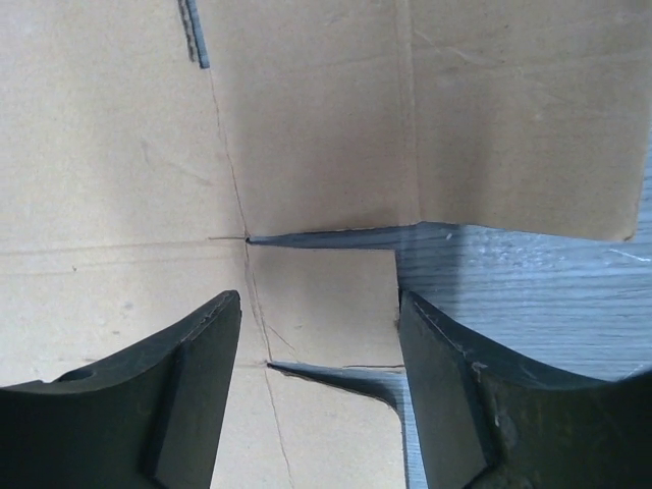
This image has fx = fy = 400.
Pixel (96, 335) or pixel (476, 234), which one's closer? pixel (476, 234)
Between pixel (528, 336) and pixel (355, 24), what's closest to the camera? pixel (355, 24)
Compute the norm of the vector from pixel (316, 435) to pixel (476, 234). [metres] about 0.119 m
From the camera's point of view, how much farther is pixel (316, 435) than pixel (623, 112)? [metres] about 0.075 m
